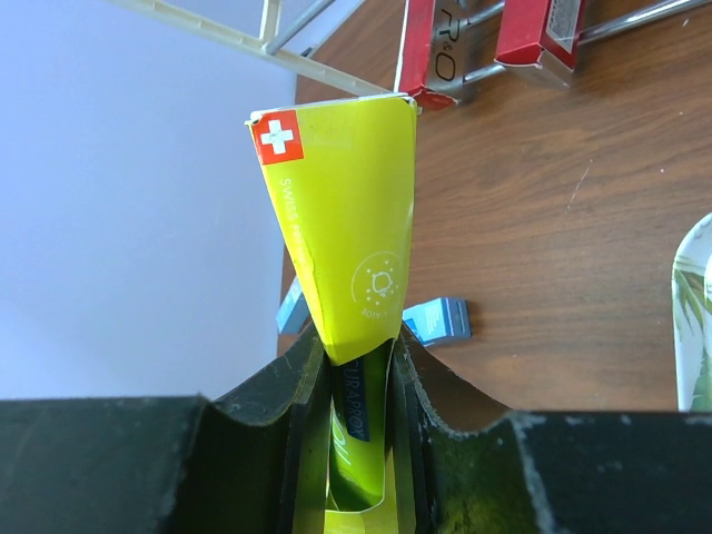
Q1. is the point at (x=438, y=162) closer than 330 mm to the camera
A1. No

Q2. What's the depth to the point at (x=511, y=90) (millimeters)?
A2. 403 mm, roughly.

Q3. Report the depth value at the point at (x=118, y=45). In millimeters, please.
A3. 716 mm, roughly.

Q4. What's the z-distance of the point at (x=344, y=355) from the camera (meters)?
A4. 0.108 m or so.

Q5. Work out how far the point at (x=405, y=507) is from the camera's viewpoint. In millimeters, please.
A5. Somewhere near 93 mm.

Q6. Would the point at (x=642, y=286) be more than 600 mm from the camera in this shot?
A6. No

